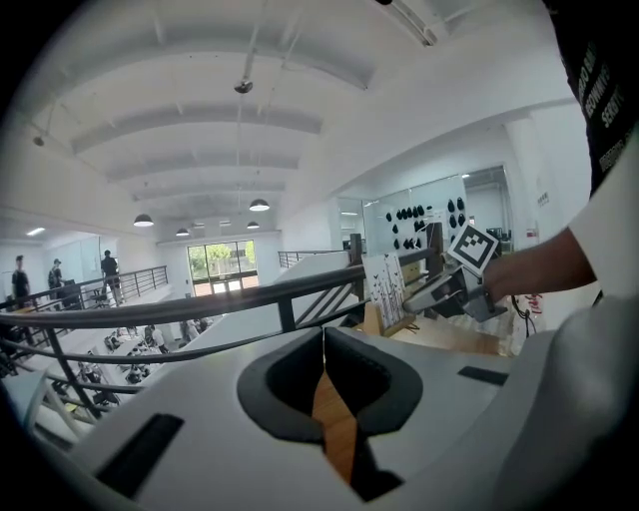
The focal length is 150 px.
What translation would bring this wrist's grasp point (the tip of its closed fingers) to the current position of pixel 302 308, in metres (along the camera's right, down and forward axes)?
(-0.289, 0.788, 2.102)

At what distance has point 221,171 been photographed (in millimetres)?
3553

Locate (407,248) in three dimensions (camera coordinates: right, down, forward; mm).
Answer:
(2245, -152, 3558)

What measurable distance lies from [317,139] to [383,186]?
197.4 cm

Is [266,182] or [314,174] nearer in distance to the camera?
[314,174]

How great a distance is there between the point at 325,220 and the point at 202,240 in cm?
491.7

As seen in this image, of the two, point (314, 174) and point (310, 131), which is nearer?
point (310, 131)

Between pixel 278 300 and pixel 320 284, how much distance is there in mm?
208

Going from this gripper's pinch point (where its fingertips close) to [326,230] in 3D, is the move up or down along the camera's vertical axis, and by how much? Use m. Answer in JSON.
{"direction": "up", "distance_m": 0.638}

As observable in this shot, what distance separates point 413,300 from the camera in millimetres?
233

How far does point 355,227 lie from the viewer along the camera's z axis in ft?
14.468

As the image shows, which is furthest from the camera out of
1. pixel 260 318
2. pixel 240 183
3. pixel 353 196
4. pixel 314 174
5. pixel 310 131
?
pixel 240 183

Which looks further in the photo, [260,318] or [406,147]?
[260,318]

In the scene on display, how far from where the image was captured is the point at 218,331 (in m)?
1.685

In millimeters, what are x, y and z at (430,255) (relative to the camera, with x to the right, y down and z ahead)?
(1099, 21, 1308)

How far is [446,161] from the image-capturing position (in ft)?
6.212

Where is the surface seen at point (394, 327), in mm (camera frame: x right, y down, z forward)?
(133, 132, 237)

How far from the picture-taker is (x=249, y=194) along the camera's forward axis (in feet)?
16.681

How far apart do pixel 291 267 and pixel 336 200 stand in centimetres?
224.2

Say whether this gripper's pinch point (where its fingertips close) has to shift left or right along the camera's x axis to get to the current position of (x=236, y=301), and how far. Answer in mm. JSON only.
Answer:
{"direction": "left", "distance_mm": 328}

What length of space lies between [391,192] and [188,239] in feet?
23.561

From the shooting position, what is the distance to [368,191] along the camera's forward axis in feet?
12.033

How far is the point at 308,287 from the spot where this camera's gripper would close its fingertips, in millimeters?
564

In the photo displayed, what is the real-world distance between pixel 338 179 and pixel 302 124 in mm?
1516

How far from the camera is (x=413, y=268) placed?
3319 millimetres

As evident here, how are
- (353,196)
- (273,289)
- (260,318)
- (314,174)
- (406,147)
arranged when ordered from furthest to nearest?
(353,196)
(314,174)
(260,318)
(406,147)
(273,289)

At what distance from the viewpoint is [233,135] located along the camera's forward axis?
97.71 inches
